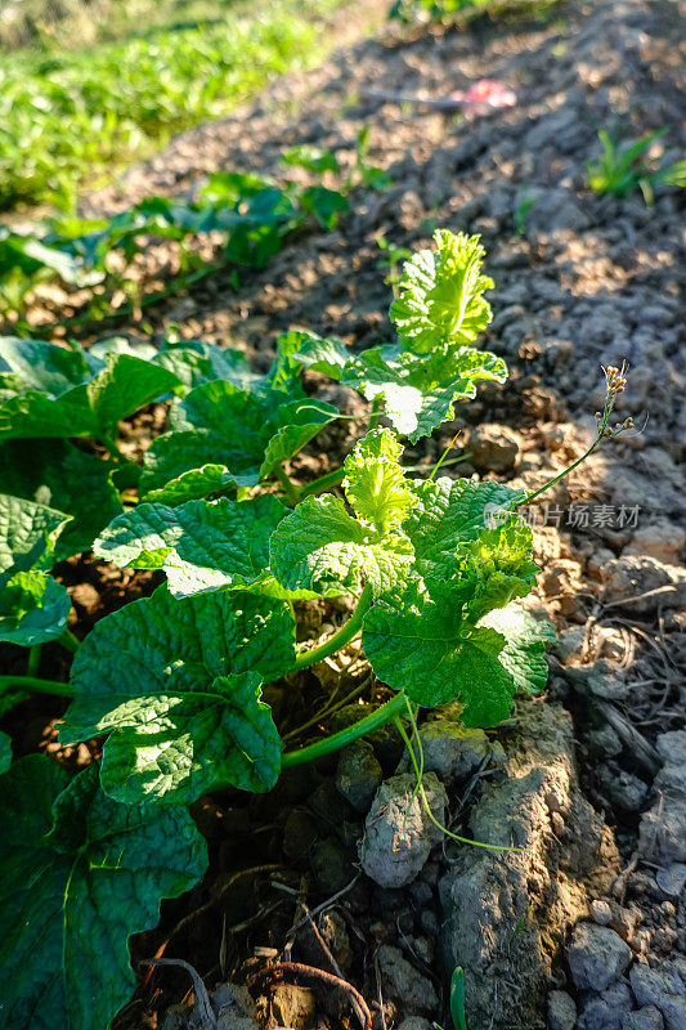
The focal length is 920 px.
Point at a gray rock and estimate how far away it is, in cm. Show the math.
Location: (402, 829)
Endpoints: (380, 886), (427, 773)
Size in pixels = √((427 - 380)² + (886 - 773)²) = 122 px
Physical size ≈ 6.6 cm
Depth = focal length × physical size / size in pixels = 920 × 6.6 / 122 = 49.8 cm
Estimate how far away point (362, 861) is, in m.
0.506
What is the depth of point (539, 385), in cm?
77.6
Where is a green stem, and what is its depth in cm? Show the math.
Location: (346, 734)
Endpoints: (282, 767), (404, 703)
Size in pixels = √((404 - 282)² + (767 - 703)²) = 138 px
Physical size ≈ 7.9 cm
Depth = focal length × physical size / size in pixels = 920 × 7.9 / 138 = 52.7 cm
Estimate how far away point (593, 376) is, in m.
0.788
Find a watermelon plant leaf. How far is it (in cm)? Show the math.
Location: (182, 693)
Endpoints: (104, 760), (285, 605)
Size in pixels = √((285 - 104)² + (760 - 605)²) = 238 px
Physical size ≈ 13.6 cm
Depth = focal length × physical size / size in pixels = 920 × 13.6 / 238 = 52.6 cm
